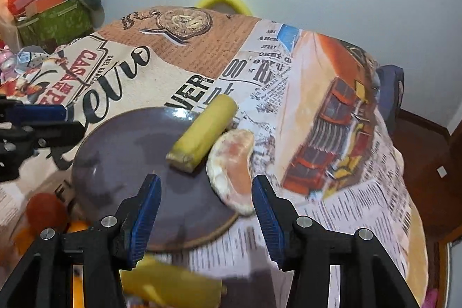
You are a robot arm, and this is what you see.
If the red car were pushed to the left in the image, would it end up nearer the photo's centre?
A. yes
B. no
A
If the red car and the peeled pale orange citrus wedge got mixed up and traded places, where would the peeled pale orange citrus wedge sit relative to the red car afterward, left or right?
A. right
B. left
A
If the goal is to get the round dark purple plate at (127,162) farther from the photo's vertical midline, should I tap its left or right side?
A. left
B. right
B
